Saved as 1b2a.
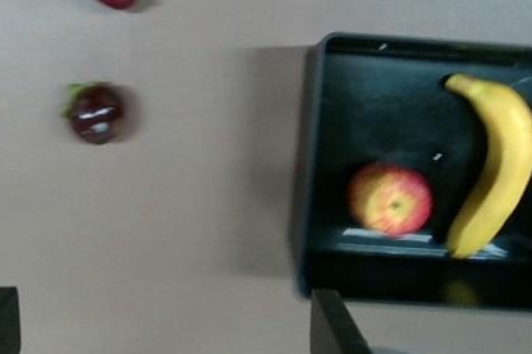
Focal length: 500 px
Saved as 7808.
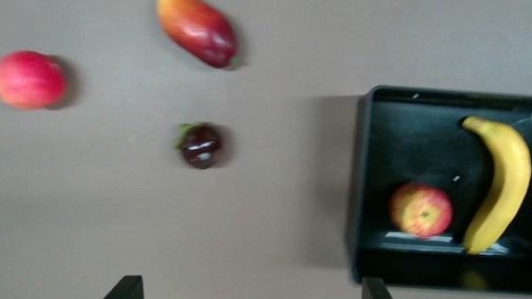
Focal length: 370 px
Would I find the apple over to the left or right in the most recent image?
right
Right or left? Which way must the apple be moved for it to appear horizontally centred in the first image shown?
left
